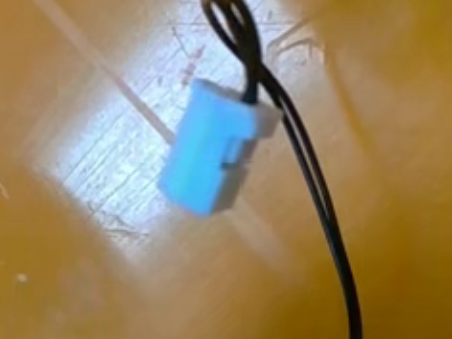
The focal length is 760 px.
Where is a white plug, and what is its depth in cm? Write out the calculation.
Position in the image: (219, 146)
Opposite edges: (174, 138), (246, 163)
Size in the image = √((246 − 174)² + (163 − 138)²) = 76 px
Physical size ≈ 1.0 cm
Distance = focal length × physical size ÷ size in the image = 760 × 1.0 ÷ 76 = 10.0 cm
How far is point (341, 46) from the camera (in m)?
0.096
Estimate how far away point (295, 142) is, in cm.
9.9
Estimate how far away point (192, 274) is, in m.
0.106
